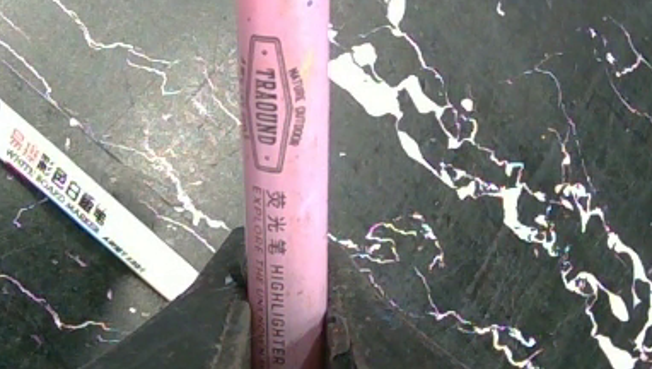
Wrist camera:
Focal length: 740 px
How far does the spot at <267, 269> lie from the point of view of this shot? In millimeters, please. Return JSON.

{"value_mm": 99}

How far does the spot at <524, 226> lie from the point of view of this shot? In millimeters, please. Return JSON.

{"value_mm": 263}

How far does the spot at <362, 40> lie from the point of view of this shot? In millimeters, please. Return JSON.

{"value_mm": 223}

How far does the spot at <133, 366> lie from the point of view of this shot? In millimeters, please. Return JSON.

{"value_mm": 81}

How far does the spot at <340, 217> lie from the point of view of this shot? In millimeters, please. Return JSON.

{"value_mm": 222}

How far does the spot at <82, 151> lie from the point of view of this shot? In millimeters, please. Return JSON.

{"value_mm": 182}

